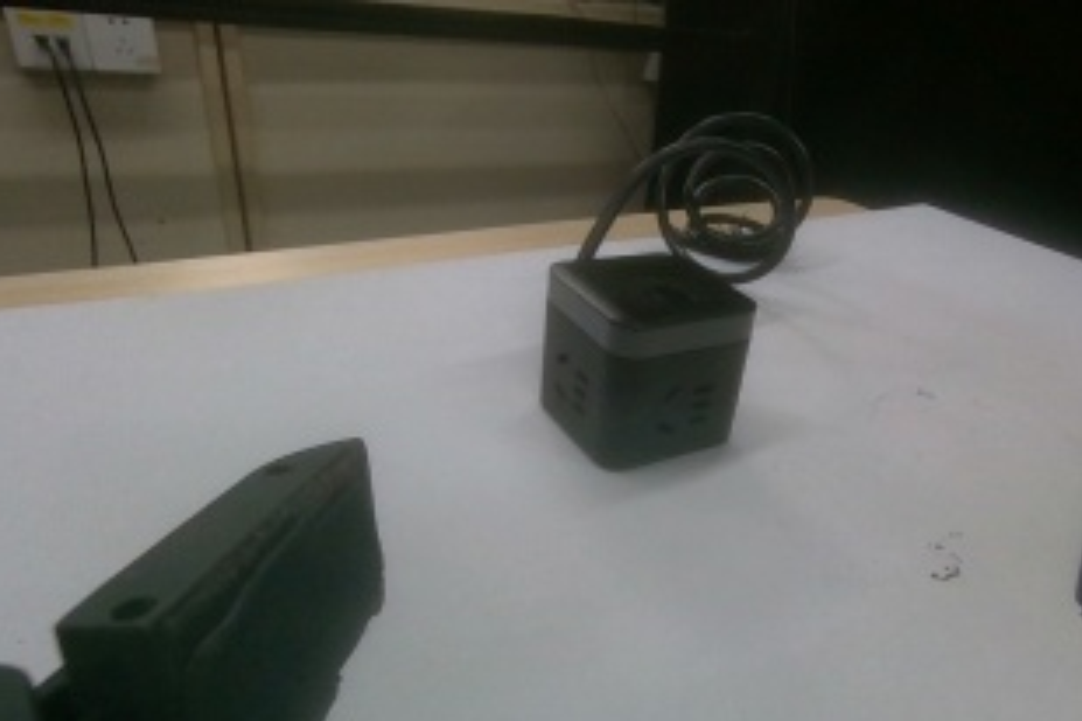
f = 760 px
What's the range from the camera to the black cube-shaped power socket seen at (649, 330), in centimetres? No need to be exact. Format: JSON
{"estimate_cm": 24}
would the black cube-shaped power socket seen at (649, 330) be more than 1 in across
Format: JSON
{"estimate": true}
